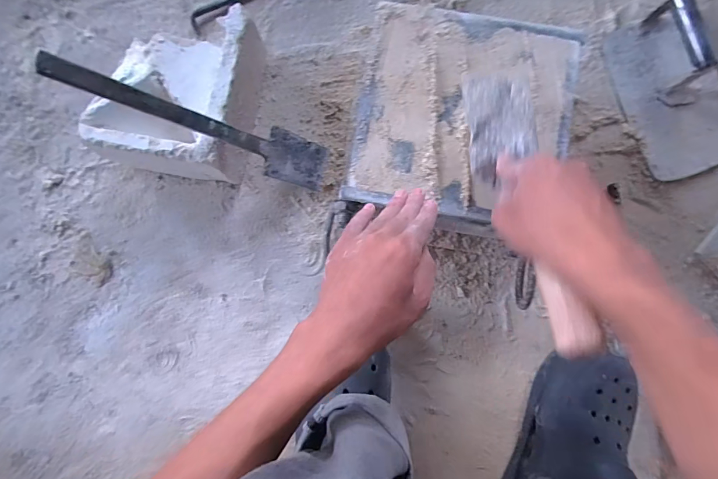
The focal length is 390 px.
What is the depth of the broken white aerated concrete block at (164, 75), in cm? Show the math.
Edges: (79, 116), (256, 116)
Physical size ≈ 22.9 cm
Apparent size = 256 - 79 = 177 px
Distance = focal length × physical size / apparent size = 390 × 22.9 / 177 = 50.5 cm
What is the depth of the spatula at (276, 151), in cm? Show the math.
Edges: (35, 62), (323, 169)
Physical size ≈ 34.6 cm
Apparent size = √((323 - 35)² + (169 - 62)²) = 307 px
Distance = focal length × physical size / apparent size = 390 × 34.6 / 307 = 44.0 cm
